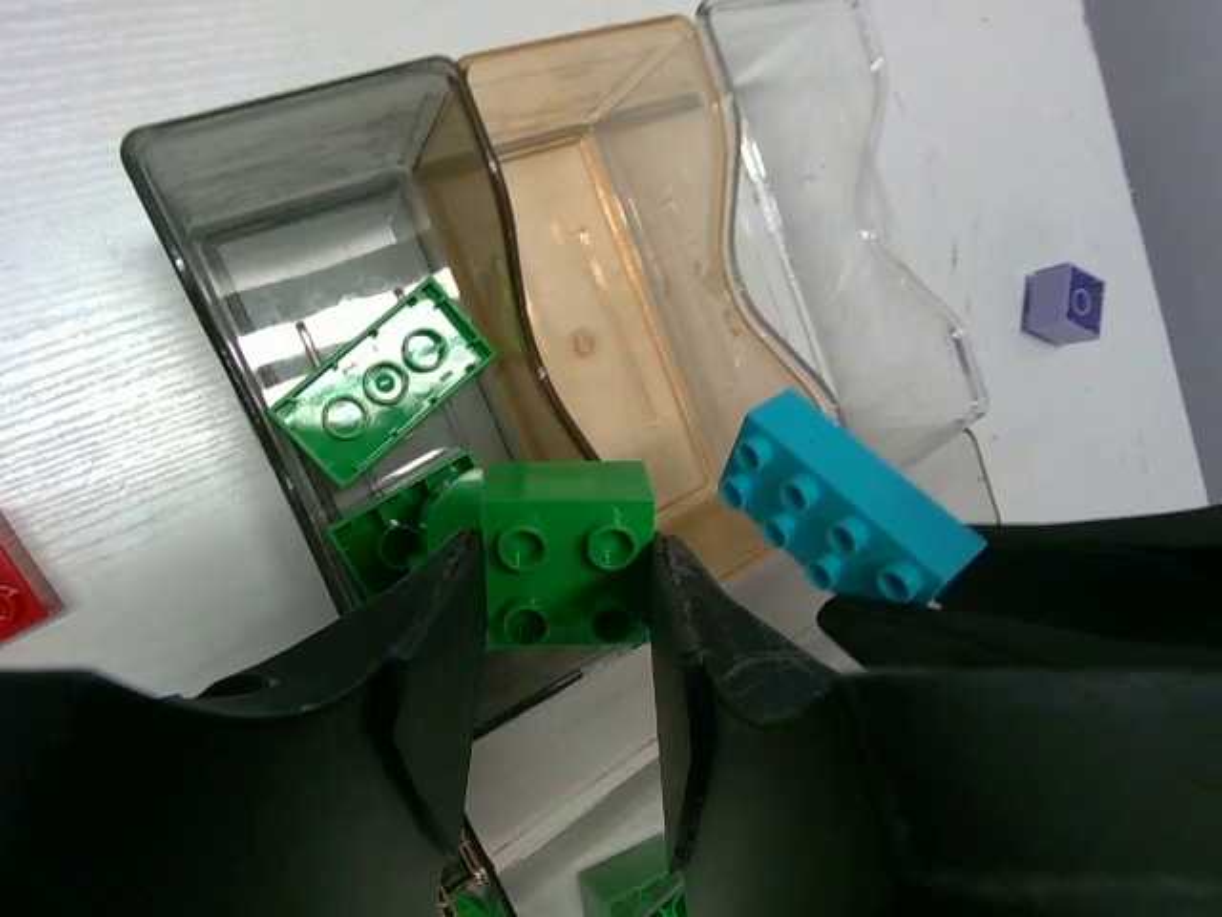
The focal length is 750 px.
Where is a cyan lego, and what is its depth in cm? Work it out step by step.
Position in the image: (867, 535)
Opposite edges: (740, 437), (937, 591)
Apparent span = sqrt((937 - 740)^2 + (591 - 437)^2) = 250 px
Physical span ≈ 5.9 cm
Distance from the camera = focal length * physical span / apparent span = 750 * 5.9 / 250 = 17.7 cm
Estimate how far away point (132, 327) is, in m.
0.212
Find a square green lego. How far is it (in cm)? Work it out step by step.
Position in the image: (566, 524)
Opposite edges: (568, 463), (568, 644)
Apparent span = 644 - 463 = 181 px
Physical span ≈ 3.5 cm
Distance from the camera = focal length * physical span / apparent span = 750 * 3.5 / 181 = 14.5 cm
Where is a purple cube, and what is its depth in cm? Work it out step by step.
Position in the image: (1062, 306)
Opposite edges: (1059, 345), (1066, 265)
Apparent span = sqrt((1066 - 1059)^2 + (345 - 265)^2) = 80 px
Physical span ≈ 4.1 cm
Distance from the camera = focal length * physical span / apparent span = 750 * 4.1 / 80 = 38.4 cm
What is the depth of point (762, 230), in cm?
31.3
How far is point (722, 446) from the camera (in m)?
0.294
